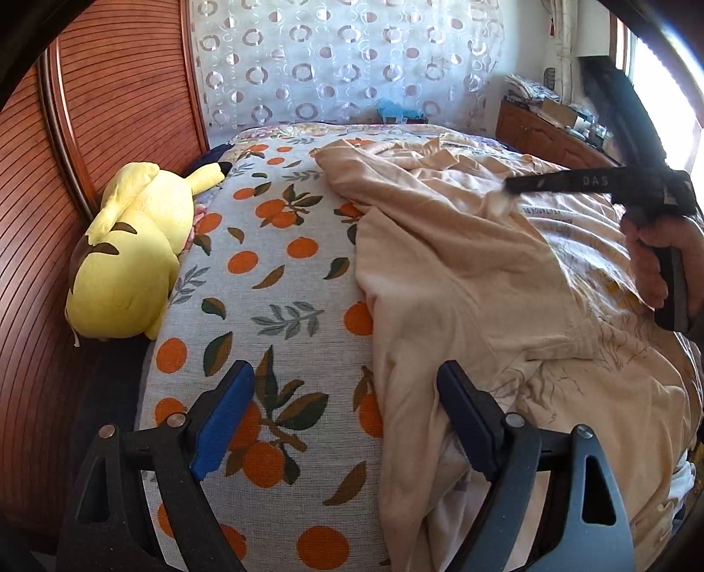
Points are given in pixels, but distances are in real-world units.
I'm wondering how far the spot at pixel column 403, row 295 is from the spot at pixel column 263, row 497. No need to be exact. Write numbers in words. -> Eleven centimetres.
For this photo, is the spot at pixel column 526, row 269 or the spot at pixel column 431, row 165 closer to the camera? -> The spot at pixel column 526, row 269.
I need the depth offset of the spot at pixel column 178, row 331 relative to the spot at pixel column 263, row 497, please. No need to be exact. Write numbers in words. -> Four centimetres.
what depth is the spot at pixel column 536, row 412 at
No need to be exact. Write numbers in words. -> Ten centimetres.
Would you say the spot at pixel column 537, row 357 lies more than 20 centimetres from where the camera is? Write 1 for yes and 0 for no. -> 0
Give the depth of the spot at pixel column 403, row 295 relative to the camera. No need to be exact. Write numbers in words. -> Thirteen centimetres.
